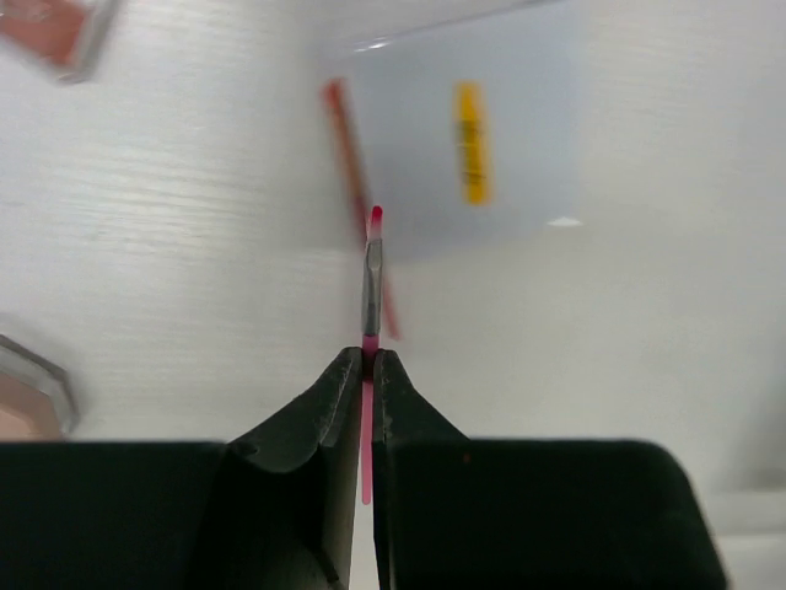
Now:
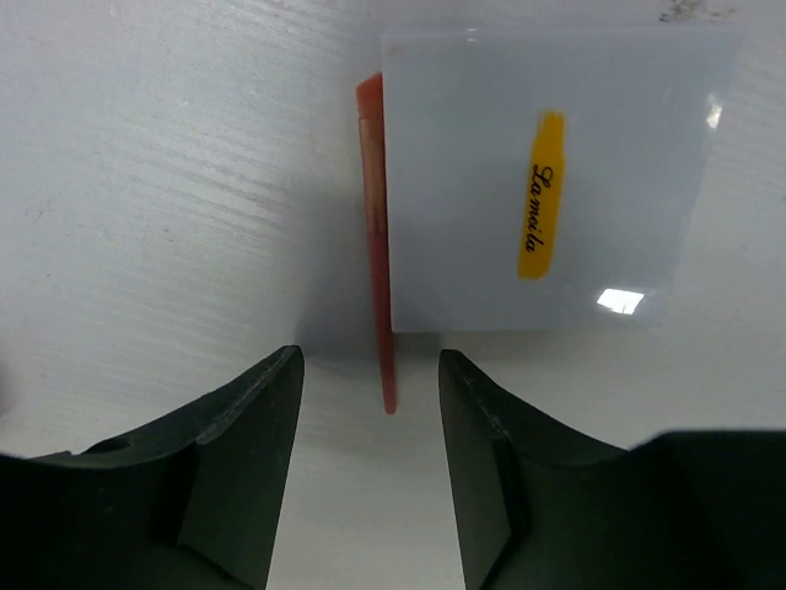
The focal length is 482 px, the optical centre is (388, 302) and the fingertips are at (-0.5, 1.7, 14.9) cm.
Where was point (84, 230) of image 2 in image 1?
[131, 243]
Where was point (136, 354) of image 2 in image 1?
[185, 337]
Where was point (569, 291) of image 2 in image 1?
[510, 210]
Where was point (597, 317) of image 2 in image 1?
[534, 226]
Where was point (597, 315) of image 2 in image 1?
[534, 223]
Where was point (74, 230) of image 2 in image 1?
[123, 245]
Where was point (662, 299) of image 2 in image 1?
[574, 204]
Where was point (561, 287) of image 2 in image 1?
[504, 207]
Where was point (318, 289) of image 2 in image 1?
[321, 251]
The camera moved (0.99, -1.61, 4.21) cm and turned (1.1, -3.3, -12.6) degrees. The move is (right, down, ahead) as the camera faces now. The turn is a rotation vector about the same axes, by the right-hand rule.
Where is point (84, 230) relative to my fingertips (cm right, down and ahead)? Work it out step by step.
Same point in image 1: (131, 243)
Lens distortion: small
With the camera's turn undone = (131, 243) rotated by (-1.1, 3.3, 12.6) degrees = (183, 204)
Parallax in x = 183 − 84 = 99 px
Pixels from centre = 183 − 388 = -205 px
Depth = (focal length × move right − pixels from centre × move ahead) ÷ parallax = (482 × 0.99 − (-205) × 4.21) ÷ 99 = (477.18 − (-863.05)) ÷ 99 = 1340.23 ÷ 99 = 13.5 cm
Right of the camera = (x − centre x) × depth ÷ focal length = (84 − 388) × 13.5 ÷ 482 = -8.5 cm
Down from the camera = (y − centre y) × depth ÷ focal length = (230 − 302) × 13.5 ÷ 482 = -2.0 cm
Offset = (right, down, depth) − fingertips = (-8.5, -2.0, 13.5) − (-0.5, 1.7, 14.9) = (-8.0, -3.7, -1.4) cm
Would closing now pinch that exact spot? no
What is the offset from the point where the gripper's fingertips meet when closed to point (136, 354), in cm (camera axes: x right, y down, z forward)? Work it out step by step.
Same point in image 1: (185, 337)
Lens distortion: small
With the camera's turn undone = (185, 337) rotated by (-1.1, 3.3, 12.6) degrees = (213, 304)
Parallax in x = 213 − 136 = 77 px
Pixels from centre = 213 − 388 = -175 px
Depth = (focal length × move right − pixels from centre × move ahead) ÷ parallax = (482 × 0.99 − (-175) × 4.21) ÷ 77 = (477.18 − (-736.75)) ÷ 77 = 1213.93 ÷ 77 = 15.8 cm
Right of the camera = (x − centre x) × depth ÷ focal length = (136 − 388) × 15.8 ÷ 482 = -8.3 cm
Down from the camera = (y − centre y) × depth ÷ focal length = (354 − 302) × 15.8 ÷ 482 = 1.7 cm
Offset = (right, down, depth) − fingertips = (-8.3, 1.7, 15.8) − (-0.5, 1.7, 14.9) = (-7.8, 0.0, 0.9) cm
Would closing now pinch that exact spot? no
